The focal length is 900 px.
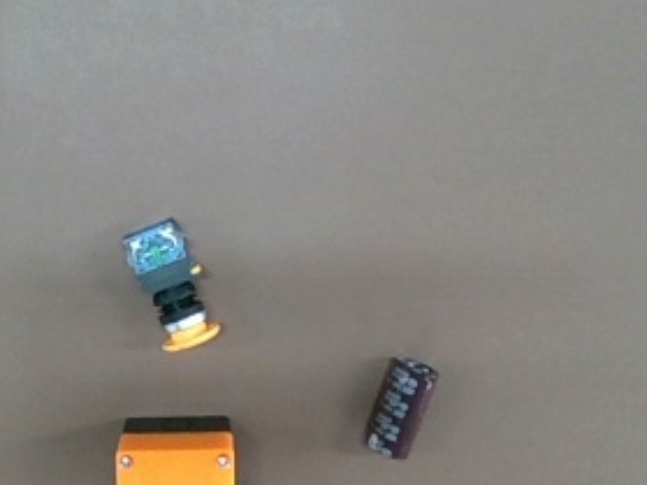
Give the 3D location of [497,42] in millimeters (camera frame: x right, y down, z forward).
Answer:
(107, -124, 580)

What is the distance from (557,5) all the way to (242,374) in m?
0.31

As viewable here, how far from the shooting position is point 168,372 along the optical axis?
1.910ft

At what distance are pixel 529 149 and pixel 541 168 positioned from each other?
0.01 m

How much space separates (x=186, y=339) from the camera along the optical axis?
0.55 metres

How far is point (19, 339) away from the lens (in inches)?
22.27

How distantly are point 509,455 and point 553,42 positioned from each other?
0.27 metres

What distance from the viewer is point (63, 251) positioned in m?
0.56

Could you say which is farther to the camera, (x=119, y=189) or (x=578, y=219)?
(x=578, y=219)

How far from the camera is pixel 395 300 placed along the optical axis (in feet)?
1.96

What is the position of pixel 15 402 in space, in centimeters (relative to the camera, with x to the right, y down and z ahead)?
(-20.4, 10.6, 57.1)

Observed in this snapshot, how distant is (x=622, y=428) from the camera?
631 mm

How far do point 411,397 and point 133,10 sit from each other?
0.980ft

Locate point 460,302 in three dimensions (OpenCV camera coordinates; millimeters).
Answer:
(88, 40, 602)

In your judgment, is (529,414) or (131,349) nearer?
(131,349)

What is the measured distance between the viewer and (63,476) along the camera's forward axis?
58.3 centimetres

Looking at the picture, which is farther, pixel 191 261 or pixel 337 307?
pixel 337 307

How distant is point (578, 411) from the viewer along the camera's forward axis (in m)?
0.62

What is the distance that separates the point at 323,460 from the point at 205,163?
0.704 feet

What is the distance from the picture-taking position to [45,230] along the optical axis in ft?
1.83

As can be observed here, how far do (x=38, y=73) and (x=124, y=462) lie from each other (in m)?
0.24
